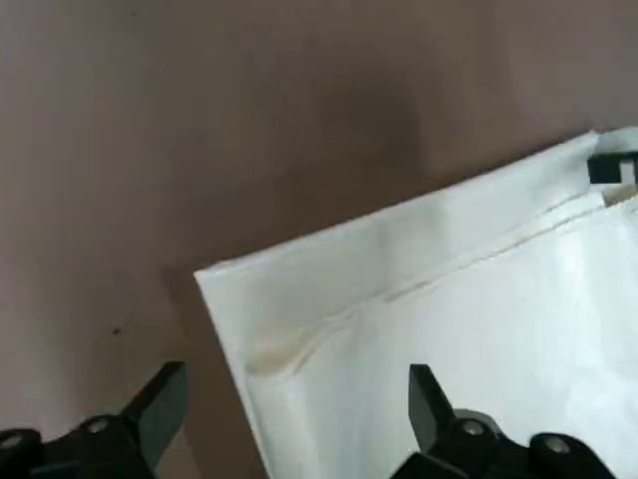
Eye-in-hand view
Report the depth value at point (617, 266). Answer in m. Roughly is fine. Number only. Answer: 0.31
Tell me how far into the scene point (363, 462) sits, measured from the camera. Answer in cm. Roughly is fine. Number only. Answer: 26
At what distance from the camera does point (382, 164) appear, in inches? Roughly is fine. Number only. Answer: 10
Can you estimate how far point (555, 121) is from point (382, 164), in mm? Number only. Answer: 154
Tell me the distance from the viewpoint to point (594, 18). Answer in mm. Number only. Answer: 314
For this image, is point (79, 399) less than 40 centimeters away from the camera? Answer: yes
